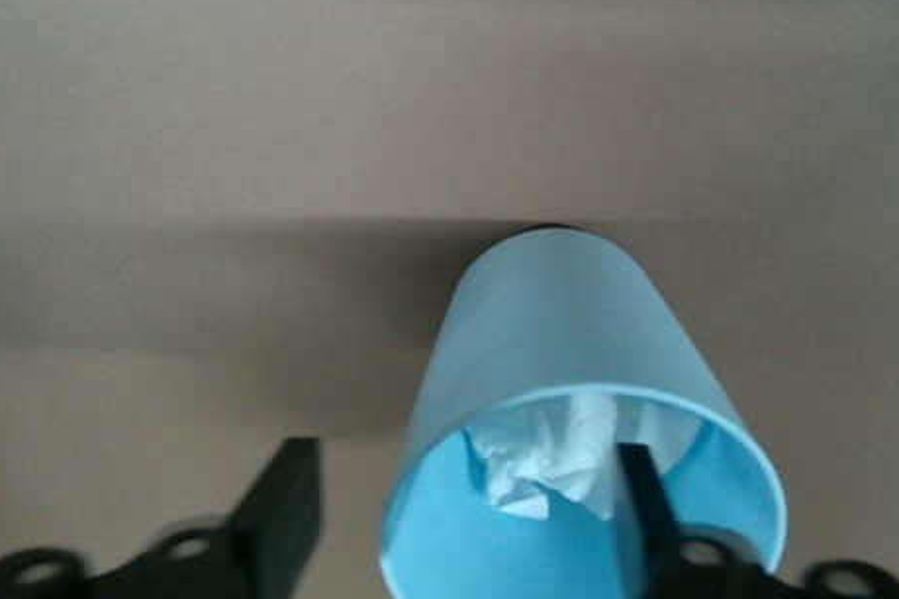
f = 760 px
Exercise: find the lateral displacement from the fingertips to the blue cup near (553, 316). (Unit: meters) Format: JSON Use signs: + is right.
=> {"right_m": 0.018}
